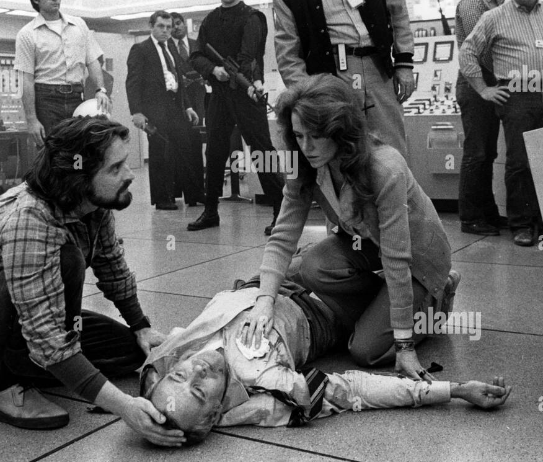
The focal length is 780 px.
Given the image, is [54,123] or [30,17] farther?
[30,17]

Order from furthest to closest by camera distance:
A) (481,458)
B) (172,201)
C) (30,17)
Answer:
(30,17) → (172,201) → (481,458)

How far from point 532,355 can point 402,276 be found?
1.86 feet

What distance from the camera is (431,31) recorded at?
9213mm

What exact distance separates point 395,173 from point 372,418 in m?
0.64

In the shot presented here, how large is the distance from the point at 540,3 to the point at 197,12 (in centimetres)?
821

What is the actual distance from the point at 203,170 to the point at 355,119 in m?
4.77

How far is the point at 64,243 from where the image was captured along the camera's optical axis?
6.02ft

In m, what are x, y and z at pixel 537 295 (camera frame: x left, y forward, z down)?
(-1.05, 3.10, 0.25)

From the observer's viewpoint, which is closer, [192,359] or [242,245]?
[192,359]

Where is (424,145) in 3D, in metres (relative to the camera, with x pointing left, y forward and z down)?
(-1.10, 5.53, -0.61)

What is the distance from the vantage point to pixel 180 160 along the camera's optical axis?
650 centimetres

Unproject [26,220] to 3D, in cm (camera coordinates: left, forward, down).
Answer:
(55, 175, -2)

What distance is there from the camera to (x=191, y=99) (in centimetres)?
860

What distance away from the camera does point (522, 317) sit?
110 inches

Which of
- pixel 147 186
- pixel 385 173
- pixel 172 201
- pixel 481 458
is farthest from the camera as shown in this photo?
pixel 147 186

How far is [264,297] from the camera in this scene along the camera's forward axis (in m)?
2.07

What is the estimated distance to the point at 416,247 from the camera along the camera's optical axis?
225cm

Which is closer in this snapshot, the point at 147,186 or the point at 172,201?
the point at 172,201

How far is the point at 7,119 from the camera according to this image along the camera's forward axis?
11.9 metres

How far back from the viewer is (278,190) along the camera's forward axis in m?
4.92

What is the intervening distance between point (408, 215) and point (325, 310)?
40 cm

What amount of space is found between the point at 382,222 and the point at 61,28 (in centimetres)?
299
